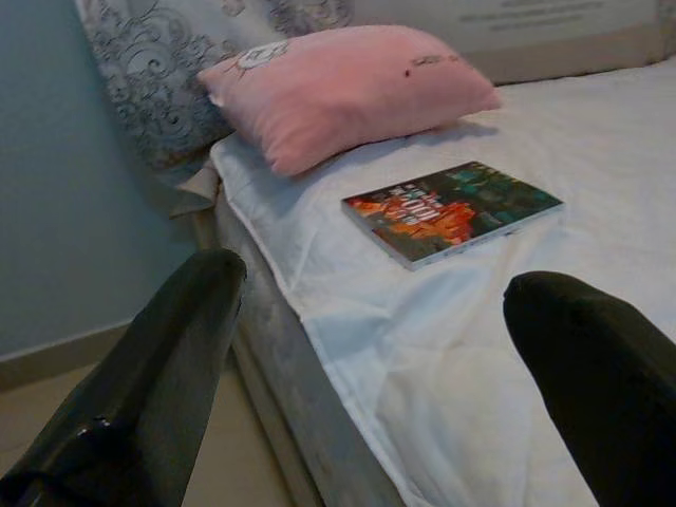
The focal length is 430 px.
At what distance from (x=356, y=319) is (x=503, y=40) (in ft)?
2.471

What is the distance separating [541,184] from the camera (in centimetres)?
49.6

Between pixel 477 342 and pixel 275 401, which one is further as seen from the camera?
pixel 275 401

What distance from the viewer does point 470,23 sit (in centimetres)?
81.9

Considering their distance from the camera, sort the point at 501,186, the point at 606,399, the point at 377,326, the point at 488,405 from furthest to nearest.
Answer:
the point at 501,186 → the point at 377,326 → the point at 488,405 → the point at 606,399

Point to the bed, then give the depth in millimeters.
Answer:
(349, 349), 345 millimeters

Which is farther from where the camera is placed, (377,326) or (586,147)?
(586,147)

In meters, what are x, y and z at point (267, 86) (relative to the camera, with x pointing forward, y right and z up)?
(0.531, -0.087, 0.205)

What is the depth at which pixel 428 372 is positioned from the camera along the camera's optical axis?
30.9 cm

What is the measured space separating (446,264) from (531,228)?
105 mm

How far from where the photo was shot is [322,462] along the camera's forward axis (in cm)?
42.6

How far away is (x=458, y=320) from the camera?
33.3 centimetres

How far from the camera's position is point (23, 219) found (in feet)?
2.775

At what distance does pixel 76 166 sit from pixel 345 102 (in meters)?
0.613

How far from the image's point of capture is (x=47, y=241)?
2.876 ft

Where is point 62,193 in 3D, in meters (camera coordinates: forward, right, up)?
(0.850, -0.549, 0.114)

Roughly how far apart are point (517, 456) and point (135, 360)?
25.3cm

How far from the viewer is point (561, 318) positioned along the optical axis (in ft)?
0.267
